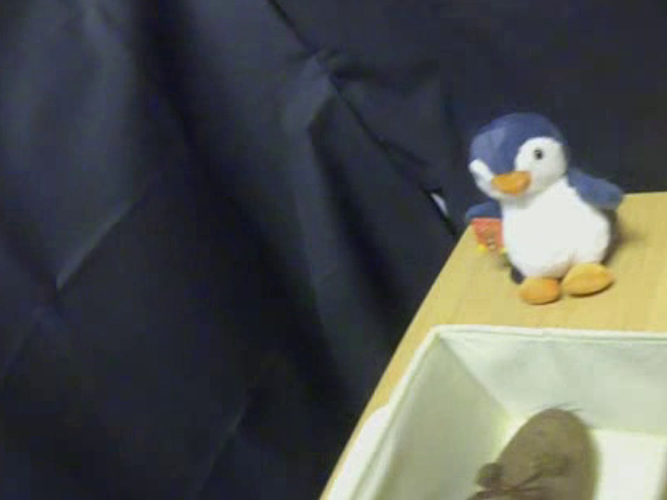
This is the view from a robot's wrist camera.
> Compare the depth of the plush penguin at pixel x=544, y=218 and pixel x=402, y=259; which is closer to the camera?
the plush penguin at pixel x=544, y=218
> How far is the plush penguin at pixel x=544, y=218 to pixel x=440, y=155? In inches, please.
roughly 18.1 in
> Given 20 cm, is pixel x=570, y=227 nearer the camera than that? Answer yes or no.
no
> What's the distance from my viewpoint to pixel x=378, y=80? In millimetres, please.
roughly 889 mm
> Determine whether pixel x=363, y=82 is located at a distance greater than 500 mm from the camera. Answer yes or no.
yes
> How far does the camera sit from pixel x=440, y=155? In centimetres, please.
roughly 92.4 cm
